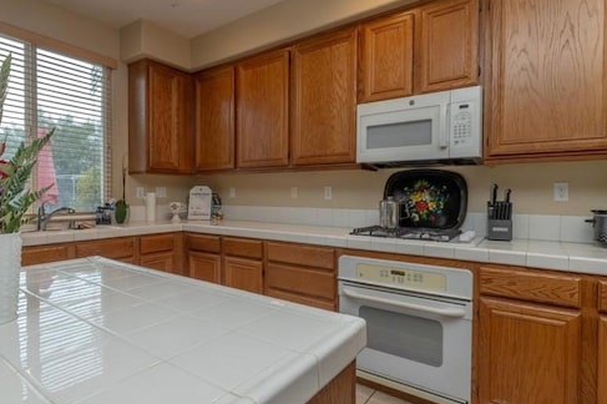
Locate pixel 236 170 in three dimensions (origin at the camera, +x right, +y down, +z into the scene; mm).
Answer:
(-604, -284, 3158)

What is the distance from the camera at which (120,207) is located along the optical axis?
302 cm

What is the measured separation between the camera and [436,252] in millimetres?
1834

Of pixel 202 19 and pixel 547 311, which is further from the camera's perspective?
pixel 202 19

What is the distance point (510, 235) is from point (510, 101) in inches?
28.7

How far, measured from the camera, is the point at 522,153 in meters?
1.91

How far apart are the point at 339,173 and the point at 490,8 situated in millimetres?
1447

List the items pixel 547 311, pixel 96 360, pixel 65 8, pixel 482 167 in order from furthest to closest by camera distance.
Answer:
pixel 65 8 > pixel 482 167 > pixel 547 311 > pixel 96 360

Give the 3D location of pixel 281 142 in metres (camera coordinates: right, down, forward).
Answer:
(-0.18, -0.47, 2.83)

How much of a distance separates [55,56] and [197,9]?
1.20 meters

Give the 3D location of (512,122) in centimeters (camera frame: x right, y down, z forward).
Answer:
(113, -43, 193)

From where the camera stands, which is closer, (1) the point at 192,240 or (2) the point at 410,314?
(2) the point at 410,314

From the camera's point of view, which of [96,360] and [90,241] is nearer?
[96,360]

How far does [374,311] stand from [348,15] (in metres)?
1.93

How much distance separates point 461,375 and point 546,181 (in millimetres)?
1220

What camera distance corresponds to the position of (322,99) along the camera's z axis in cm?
260

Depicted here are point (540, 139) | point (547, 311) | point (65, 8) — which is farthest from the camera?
point (65, 8)

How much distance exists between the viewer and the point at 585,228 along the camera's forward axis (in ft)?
6.48

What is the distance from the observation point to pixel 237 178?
3.54 meters

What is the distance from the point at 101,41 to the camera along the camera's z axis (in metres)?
3.06

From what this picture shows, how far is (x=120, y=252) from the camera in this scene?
8.55ft

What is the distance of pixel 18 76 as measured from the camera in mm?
2599

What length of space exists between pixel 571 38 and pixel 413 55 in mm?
787
